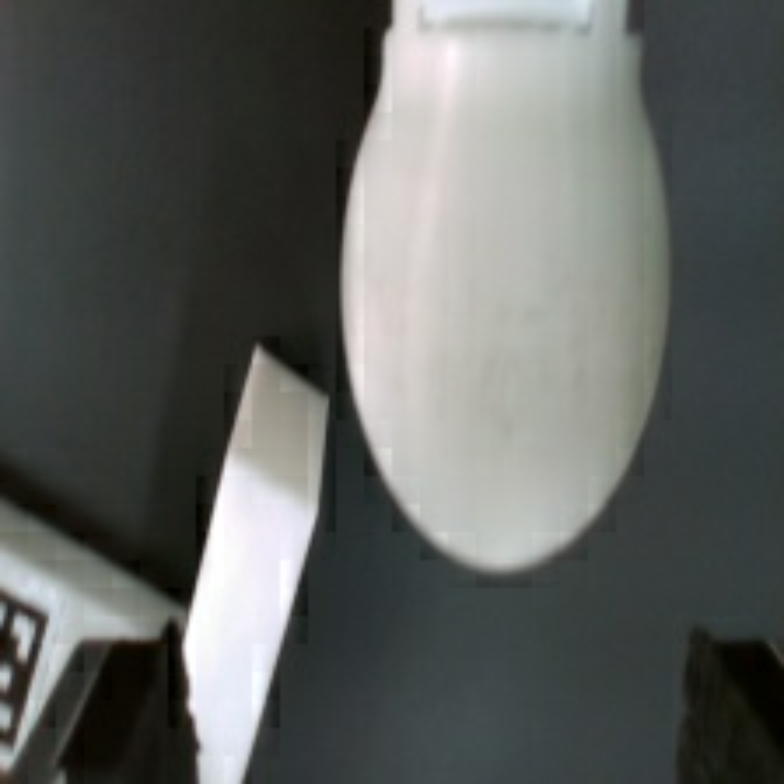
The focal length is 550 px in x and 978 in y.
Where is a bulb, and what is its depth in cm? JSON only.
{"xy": [509, 264], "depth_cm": 8.3}
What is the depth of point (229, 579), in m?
0.124
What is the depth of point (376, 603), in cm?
16.6
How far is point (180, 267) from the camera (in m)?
0.139
